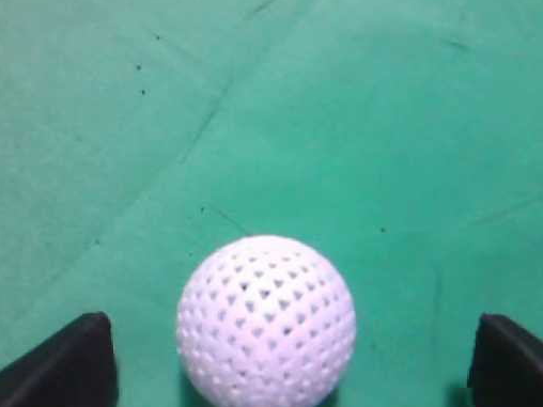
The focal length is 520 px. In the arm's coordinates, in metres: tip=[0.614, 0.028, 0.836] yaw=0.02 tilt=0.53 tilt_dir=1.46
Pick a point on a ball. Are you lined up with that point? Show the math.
Ball: at (267, 326)
Where the gripper would land: (297, 355)
Offset right in the picture ≈ -0.008 m
Offset up in the picture ≈ 0.008 m
Picture right, in the arm's axes = (cos(yaw), sin(yaw)) = (cos(0.02), sin(0.02)) = (1.000, 0.020)
Picture up, in the arm's axes = (-sin(yaw), cos(yaw)) = (-0.020, 1.000)
Move = offset right · picture right + offset up · picture up = -0.008 · (1.000, 0.020) + 0.008 · (-0.020, 1.000) = (-0.008, 0.008) m
Target = tip + move = (0.614, 0.028) + (-0.008, 0.008) = (0.606, 0.036) m
Length of the move = √((-0.008)² + 0.008²) = 0.011 m
Lined up (within 0.02 m)? 0.011 < 0.02, so yes
